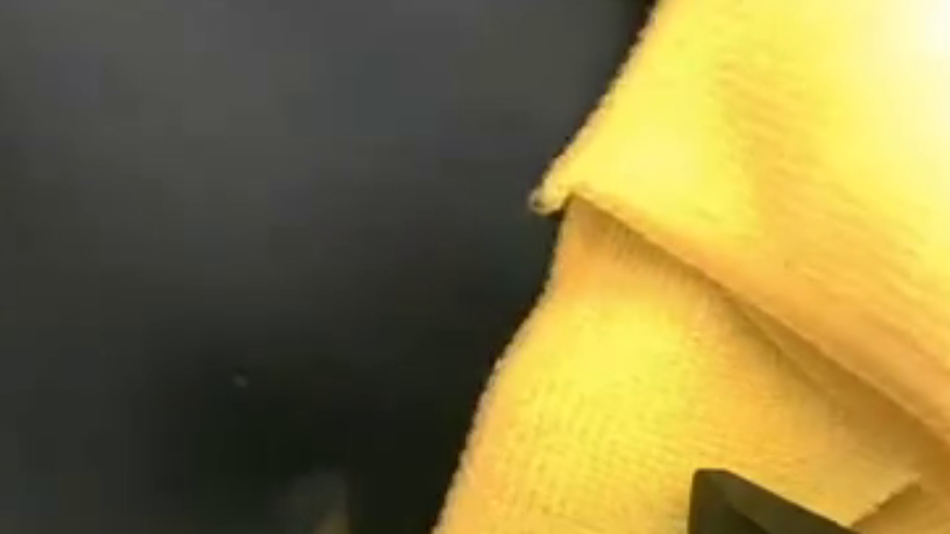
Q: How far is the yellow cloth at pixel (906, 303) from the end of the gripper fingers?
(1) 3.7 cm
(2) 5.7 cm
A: 2
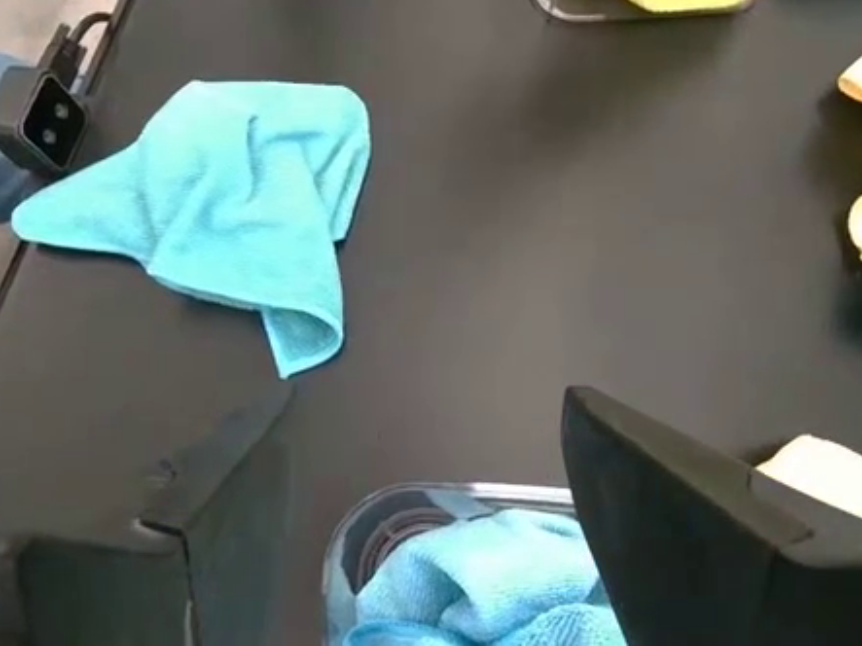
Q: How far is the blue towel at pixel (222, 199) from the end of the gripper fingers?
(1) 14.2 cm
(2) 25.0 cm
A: 2
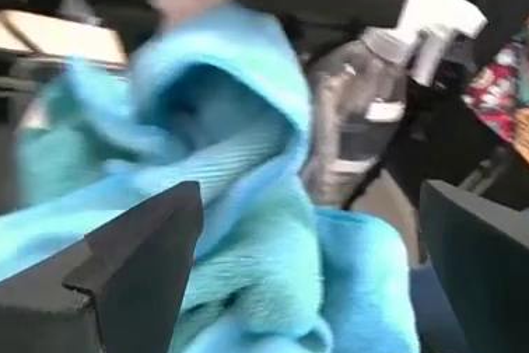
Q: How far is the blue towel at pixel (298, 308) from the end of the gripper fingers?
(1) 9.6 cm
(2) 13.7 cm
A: 1
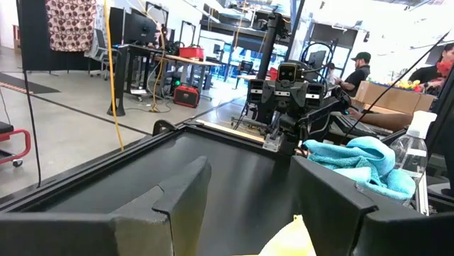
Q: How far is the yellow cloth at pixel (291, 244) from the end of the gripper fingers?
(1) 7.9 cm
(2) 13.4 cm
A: 2
